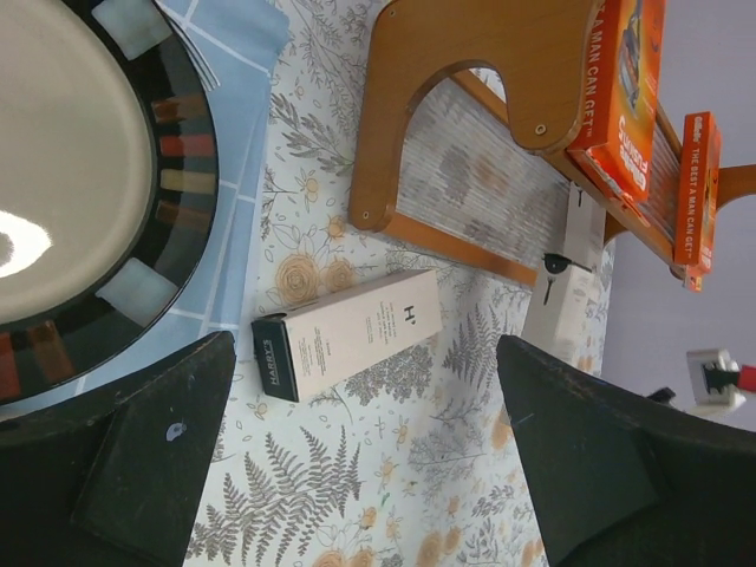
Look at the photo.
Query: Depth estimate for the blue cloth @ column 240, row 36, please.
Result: The camera is 0.285 m from the blue cloth @ column 240, row 36.
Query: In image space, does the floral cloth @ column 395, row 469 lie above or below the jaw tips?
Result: The floral cloth @ column 395, row 469 appears below the jaw tips in the photo.
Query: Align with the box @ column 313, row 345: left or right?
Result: Easy: left.
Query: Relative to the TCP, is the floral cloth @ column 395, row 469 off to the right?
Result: Yep.
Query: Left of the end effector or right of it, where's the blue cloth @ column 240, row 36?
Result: Going by the photo, left.
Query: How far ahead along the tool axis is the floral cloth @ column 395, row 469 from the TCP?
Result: About 0.061 m along the axis.
